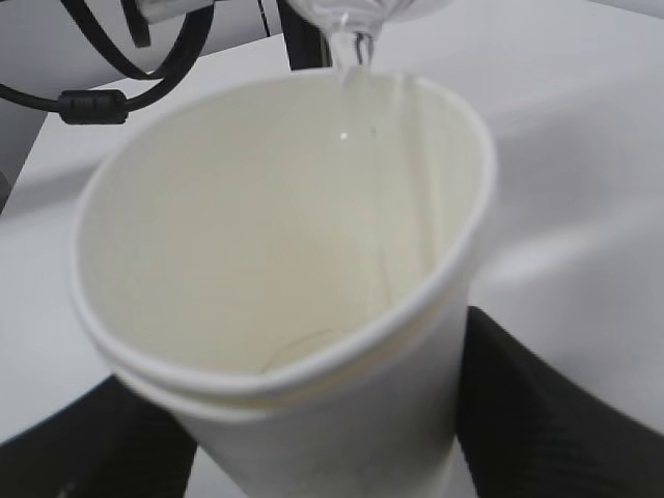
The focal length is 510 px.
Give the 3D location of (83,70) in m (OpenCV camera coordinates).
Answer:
(-0.337, -0.216, 0.691)

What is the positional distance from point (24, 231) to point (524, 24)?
0.525 metres

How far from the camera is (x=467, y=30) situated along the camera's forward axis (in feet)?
1.901

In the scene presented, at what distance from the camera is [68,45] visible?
2.199 ft

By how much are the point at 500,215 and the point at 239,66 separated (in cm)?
45.9

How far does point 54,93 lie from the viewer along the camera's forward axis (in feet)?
2.272

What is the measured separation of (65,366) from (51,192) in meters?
0.239

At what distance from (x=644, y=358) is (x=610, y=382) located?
0.062 feet

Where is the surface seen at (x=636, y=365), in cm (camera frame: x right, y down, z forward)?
(11.9, 5.3, 20.2)

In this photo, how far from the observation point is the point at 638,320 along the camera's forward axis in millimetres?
218

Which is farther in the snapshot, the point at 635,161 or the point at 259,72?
the point at 259,72

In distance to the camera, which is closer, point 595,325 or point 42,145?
point 595,325

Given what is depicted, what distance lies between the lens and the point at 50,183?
47.4 cm

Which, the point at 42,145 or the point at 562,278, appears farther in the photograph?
the point at 42,145

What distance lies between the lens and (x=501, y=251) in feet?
0.887

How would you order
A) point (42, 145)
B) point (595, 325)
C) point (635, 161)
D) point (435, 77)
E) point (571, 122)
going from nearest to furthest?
1. point (595, 325)
2. point (635, 161)
3. point (571, 122)
4. point (435, 77)
5. point (42, 145)

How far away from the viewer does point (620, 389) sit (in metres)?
0.195

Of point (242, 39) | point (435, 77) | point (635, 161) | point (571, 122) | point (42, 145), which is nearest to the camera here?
point (635, 161)

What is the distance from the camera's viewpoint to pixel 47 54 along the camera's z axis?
0.667 metres

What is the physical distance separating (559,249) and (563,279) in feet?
0.074

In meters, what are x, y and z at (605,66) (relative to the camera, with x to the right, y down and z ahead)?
(0.225, -0.136, 0.427)

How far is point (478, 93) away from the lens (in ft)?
1.429

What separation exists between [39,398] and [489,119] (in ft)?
1.131
